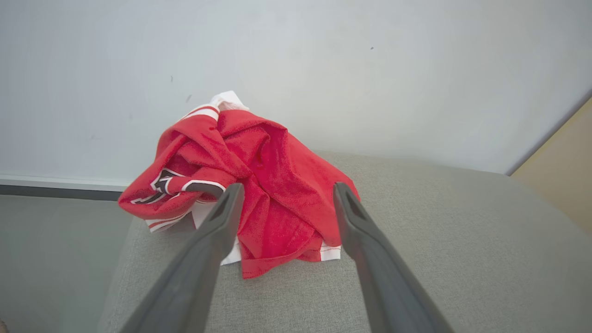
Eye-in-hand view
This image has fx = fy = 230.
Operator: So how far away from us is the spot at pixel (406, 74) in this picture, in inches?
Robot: About 19.6 in
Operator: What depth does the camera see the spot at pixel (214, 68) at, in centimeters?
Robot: About 45.0 cm
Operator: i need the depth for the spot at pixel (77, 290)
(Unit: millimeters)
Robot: About 444 mm
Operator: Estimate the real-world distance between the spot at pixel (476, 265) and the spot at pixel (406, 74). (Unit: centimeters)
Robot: About 41.0 cm
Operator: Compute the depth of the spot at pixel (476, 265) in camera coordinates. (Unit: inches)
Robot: About 11.6 in
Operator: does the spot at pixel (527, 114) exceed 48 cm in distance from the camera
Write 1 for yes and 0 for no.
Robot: 1
